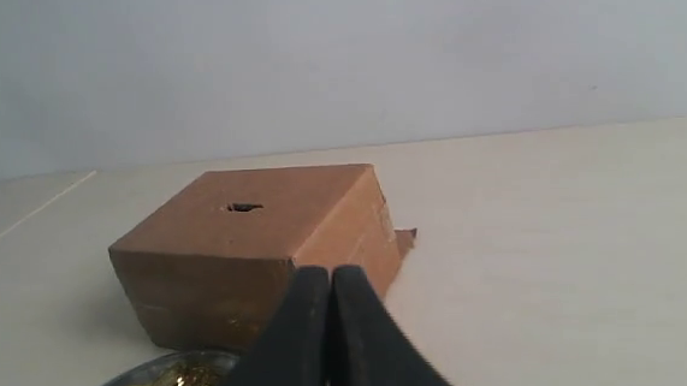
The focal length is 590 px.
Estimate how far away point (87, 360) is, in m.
0.561
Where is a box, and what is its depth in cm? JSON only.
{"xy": [203, 269], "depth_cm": 44.9}
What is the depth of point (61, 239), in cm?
85.0
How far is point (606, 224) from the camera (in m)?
0.512
